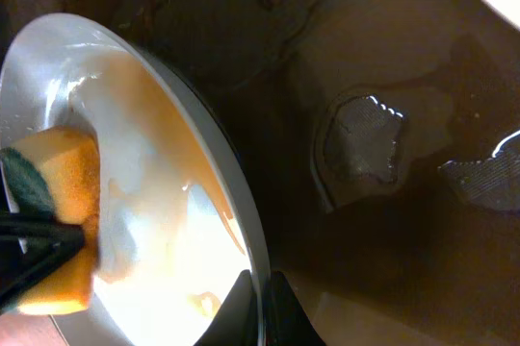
Getting the TCP in line with the sponge at [50, 161] takes 10 cm left and 1 cm up.
The axial distance from the jaws to the sponge at [50, 161] is 7 cm.
